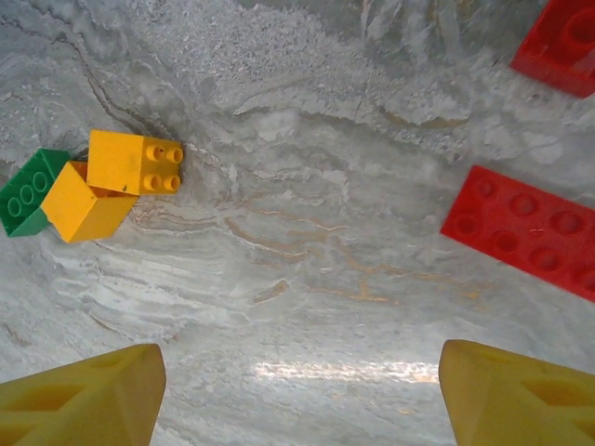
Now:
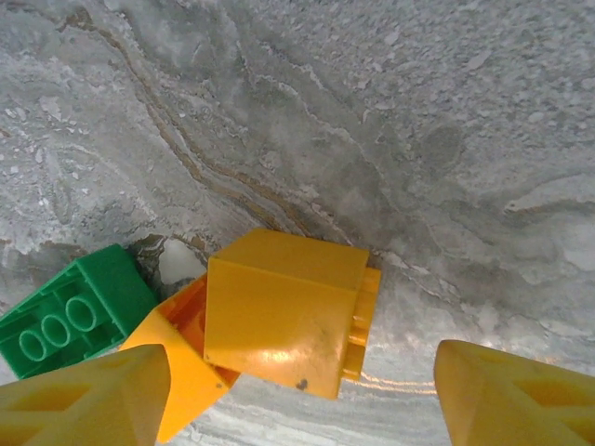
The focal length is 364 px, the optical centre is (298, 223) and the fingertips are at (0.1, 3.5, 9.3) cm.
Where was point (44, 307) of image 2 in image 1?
[23, 181]
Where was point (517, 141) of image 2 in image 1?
[235, 81]
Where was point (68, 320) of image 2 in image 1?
[33, 186]
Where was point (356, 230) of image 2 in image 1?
[175, 133]
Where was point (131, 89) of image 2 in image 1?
[81, 70]
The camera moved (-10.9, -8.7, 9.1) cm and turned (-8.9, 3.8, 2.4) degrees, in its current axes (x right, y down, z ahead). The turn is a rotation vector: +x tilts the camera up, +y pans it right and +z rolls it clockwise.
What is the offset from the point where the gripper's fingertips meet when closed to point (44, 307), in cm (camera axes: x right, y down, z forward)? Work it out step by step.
Match in image 1: (23, 181)
Lens distortion: small
Without the rotation = (23, 181) rotated by (8.9, -3.8, -2.4) degrees = (-29, 131)
Disparity in y = 131 - 307 = -176 px
Pixels from centre = 131 - 223 = -92 px
Depth = (focal length * move down - pixels from centre * move ahead) / disparity = (364 * (-8.7) - (-92) * 9.1) / (-176) = (-3166.8 - (-837.2)) / (-176) = -2329.6 / (-176) = 13.2 cm
Right of the camera: about -9.4 cm
Down from the camera: about 3.1 cm
From the fingertips = (right, down, depth) - fingertips = (-9.4, 3.1, 13.2) - (0.1, 3.5, 9.3) = (-9.5, -0.4, 3.9) cm
If I closed now, would that point be between the fingertips? no
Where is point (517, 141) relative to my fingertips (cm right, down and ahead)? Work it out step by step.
Match in image 1: (235, 81)
Lens distortion: small
Without the rotation = (235, 81) rotated by (8.9, -3.8, -2.4) degrees = (196, 12)
Disparity in x = 196 - 517 = -321 px
Pixels from centre = 196 - 298 = -102 px
Depth = (focal length * move right - pixels from centre * move ahead) / disparity = (364 * (-10.9) - (-102) * 9.1) / (-321) = (-3967.6 - (-928.2)) / (-321) = -3039.4 / (-321) = 9.5 cm
Right of the camera = (x - centre x) * depth / focal length = (517 - 298) * 9.5 / 364 = 5.7 cm
Down from the camera = (y - centre y) * depth / focal length = (141 - 223) * 9.5 / 364 = -2.1 cm
From the fingertips = (right, down, depth) - fingertips = (5.7, -2.1, 9.5) - (0.1, 3.5, 9.3) = (5.6, -5.6, 0.2) cm
If I closed now, would that point be between the fingertips? no
